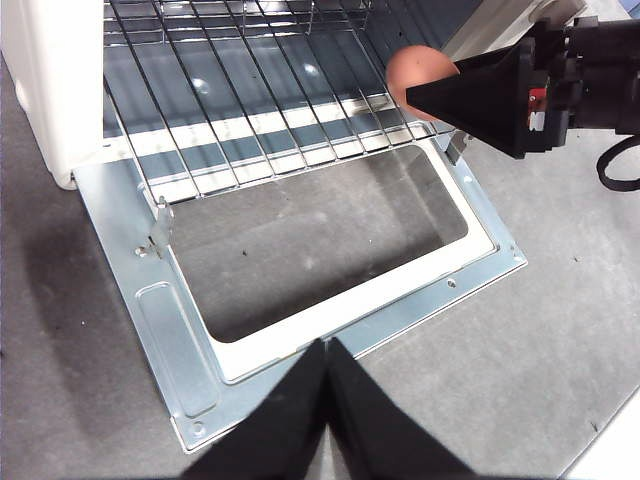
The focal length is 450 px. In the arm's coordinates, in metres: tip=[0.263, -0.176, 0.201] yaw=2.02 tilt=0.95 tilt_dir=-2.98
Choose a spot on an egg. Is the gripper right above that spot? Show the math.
Egg: pixel (414, 65)
Spot straight below the gripper: (216, 438)
Gap right in the image: about 0.089 m
Gap up in the image: about 0.228 m
Image right, in the arm's axes = (cos(yaw), sin(yaw)) = (cos(2.02), sin(2.02)) = (-0.434, 0.901)
Image up, in the arm's axes = (-sin(yaw), cos(yaw)) = (-0.901, -0.434)
Move = gap right * image right + gap up * image up = 0.089 * (-0.434, 0.901) + 0.228 * (-0.901, -0.434) = (-0.244, -0.019) m
New position = tip + move = (0.263, -0.176) + (-0.244, -0.019) = (0.019, -0.195) m
Length of the move = sqrt((-0.244)^2 + (-0.019)^2) = 0.245 m
Lined up (within 0.02 m)? 0.245 >= 0.02, so no
